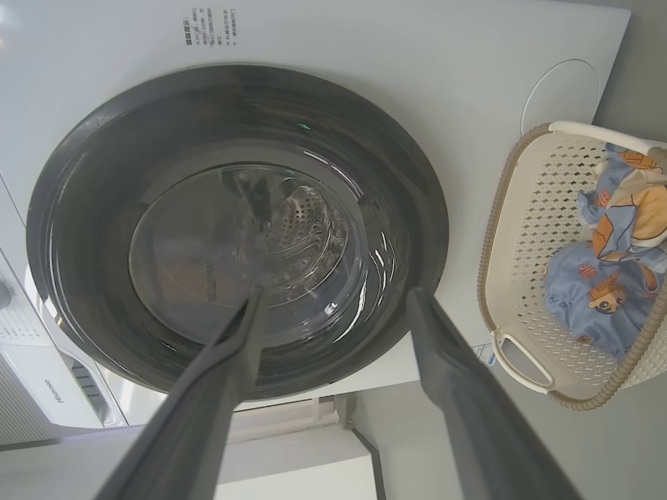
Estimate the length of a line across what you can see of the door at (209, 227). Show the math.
Actual size: about 43.6 cm
Opposite edges: (30, 212), (446, 248)
Apparent size = sqrt((446 - 30)^2 + (248 - 212)^2) = 418 px
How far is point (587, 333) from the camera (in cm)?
39.9
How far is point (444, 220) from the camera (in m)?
0.419
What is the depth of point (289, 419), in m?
2.162
